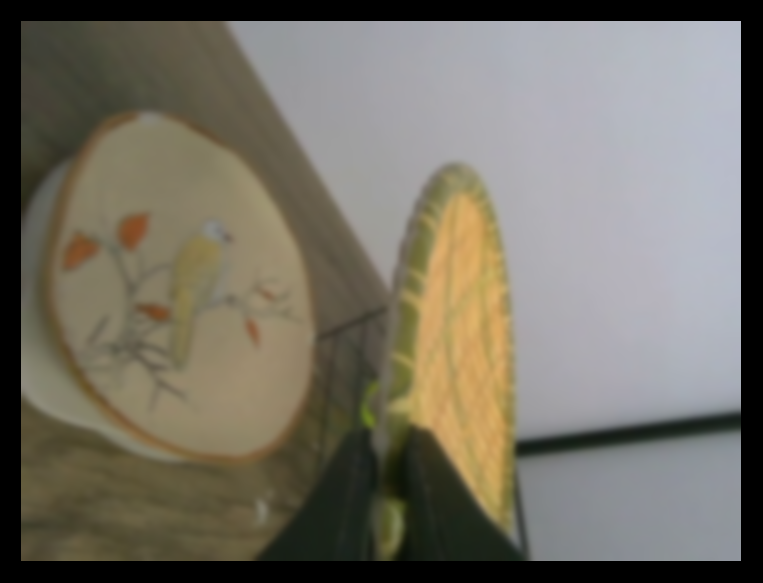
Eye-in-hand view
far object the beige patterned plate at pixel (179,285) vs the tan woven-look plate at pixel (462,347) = the beige patterned plate
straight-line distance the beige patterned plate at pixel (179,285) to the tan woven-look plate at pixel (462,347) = 163 mm
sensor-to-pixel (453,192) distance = 135 mm
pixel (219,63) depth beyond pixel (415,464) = 313 mm
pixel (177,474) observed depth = 244 mm
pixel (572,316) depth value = 708 mm
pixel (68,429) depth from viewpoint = 196 mm
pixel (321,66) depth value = 443 mm
